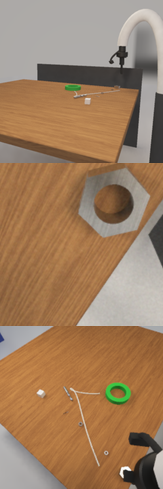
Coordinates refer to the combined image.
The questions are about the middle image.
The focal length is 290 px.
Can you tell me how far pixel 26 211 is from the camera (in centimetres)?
20.2

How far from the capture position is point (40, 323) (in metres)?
0.243

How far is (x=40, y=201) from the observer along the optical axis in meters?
0.198

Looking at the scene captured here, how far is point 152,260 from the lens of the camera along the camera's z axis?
0.886m
